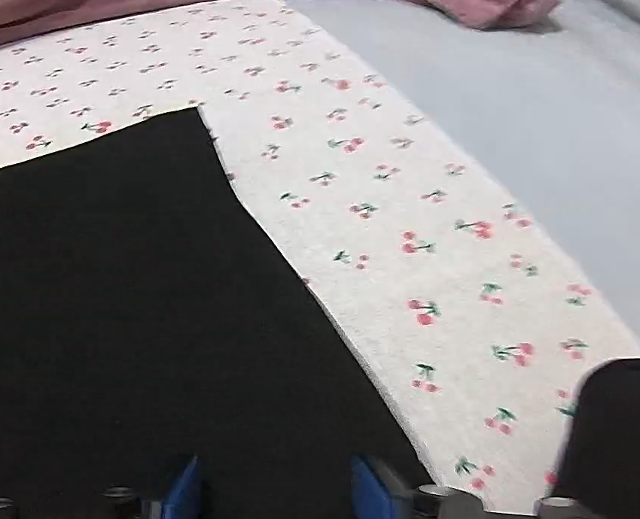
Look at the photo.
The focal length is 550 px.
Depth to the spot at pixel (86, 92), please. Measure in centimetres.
Looks like 31.5 centimeters.
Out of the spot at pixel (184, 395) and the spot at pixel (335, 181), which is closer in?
It looks like the spot at pixel (184, 395) is nearer.
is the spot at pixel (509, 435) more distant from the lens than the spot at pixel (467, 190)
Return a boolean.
False
